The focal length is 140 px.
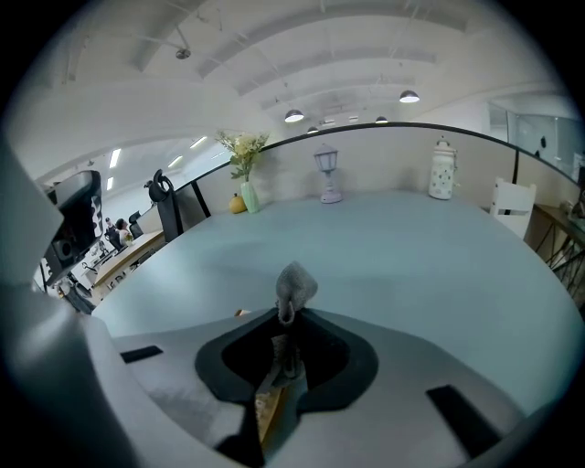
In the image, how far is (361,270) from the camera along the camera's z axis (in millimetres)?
181

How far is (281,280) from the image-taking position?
108 millimetres

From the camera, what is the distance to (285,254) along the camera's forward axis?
0.850 feet

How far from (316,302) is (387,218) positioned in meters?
0.262

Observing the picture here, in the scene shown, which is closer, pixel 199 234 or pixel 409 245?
pixel 409 245

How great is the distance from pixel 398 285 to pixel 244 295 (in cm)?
21.1

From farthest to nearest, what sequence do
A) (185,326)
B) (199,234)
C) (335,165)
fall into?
(199,234) > (335,165) > (185,326)

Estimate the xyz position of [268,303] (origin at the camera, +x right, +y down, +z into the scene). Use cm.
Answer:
(-3.0, 8.6, 17.1)

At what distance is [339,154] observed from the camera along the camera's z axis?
1.490 ft

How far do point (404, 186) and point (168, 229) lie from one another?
1.299 metres

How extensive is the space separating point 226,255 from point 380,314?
314mm

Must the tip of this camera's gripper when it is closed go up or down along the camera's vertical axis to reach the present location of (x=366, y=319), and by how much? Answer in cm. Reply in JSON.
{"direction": "down", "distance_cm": 3.2}

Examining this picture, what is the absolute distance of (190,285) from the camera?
0.236 meters

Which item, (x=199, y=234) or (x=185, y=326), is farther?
(x=199, y=234)

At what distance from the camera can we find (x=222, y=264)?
27.8 centimetres

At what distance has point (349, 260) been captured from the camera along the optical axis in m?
0.205

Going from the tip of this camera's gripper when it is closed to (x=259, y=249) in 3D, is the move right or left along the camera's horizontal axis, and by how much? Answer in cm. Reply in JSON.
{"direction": "left", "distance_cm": 6.2}

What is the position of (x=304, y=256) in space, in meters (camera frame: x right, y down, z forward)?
(0.024, 0.032, 0.241)

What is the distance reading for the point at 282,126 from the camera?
433.0cm

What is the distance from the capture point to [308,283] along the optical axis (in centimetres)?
10.5

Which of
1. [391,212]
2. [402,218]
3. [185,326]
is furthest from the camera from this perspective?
[391,212]

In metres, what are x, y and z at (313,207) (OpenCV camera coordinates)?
(0.072, -0.099, 0.441)

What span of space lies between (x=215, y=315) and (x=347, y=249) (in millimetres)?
233

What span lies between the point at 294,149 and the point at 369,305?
56.6cm

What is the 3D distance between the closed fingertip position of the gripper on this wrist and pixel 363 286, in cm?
11.1

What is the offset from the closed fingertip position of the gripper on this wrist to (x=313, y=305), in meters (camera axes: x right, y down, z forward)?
(0.033, 0.027, 0.048)

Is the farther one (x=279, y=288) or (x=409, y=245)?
(x=409, y=245)
